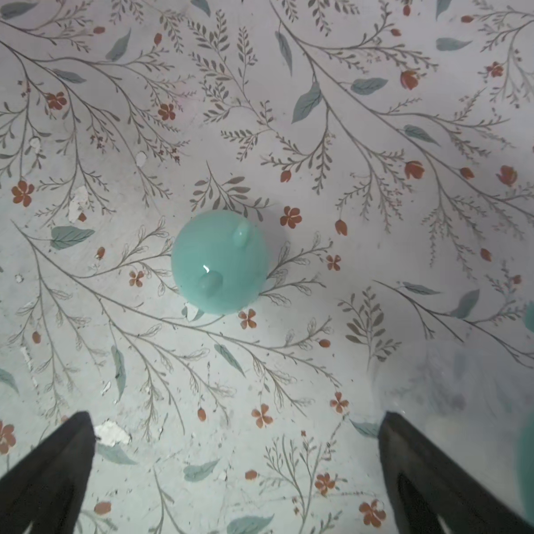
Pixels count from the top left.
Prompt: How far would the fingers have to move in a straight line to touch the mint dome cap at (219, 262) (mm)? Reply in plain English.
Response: I estimate 94 mm.

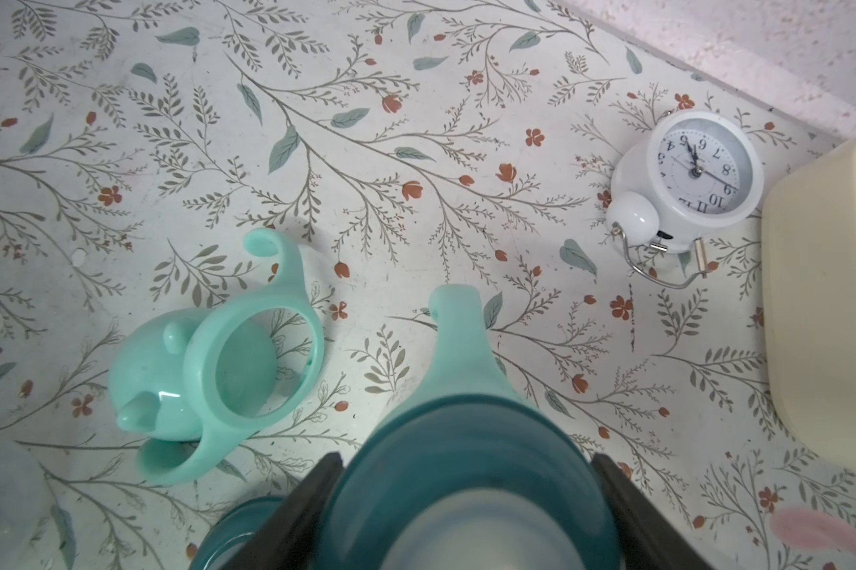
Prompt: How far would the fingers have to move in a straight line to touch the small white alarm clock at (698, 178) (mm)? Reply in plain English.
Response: I estimate 242 mm.

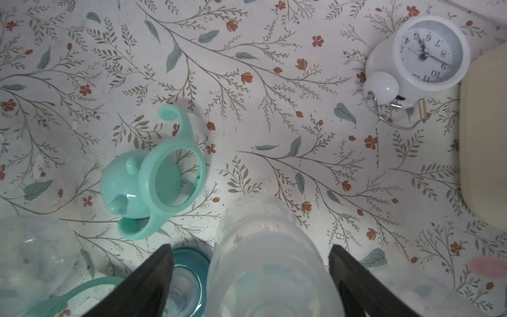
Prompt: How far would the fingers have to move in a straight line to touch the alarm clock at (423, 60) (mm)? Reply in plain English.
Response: I estimate 264 mm.

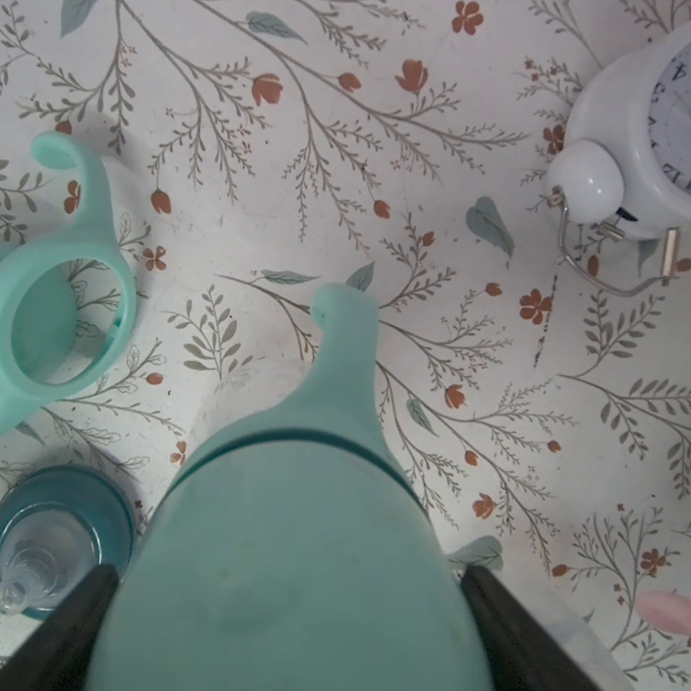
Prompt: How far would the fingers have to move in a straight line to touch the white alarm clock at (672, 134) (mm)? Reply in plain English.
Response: I estimate 238 mm.

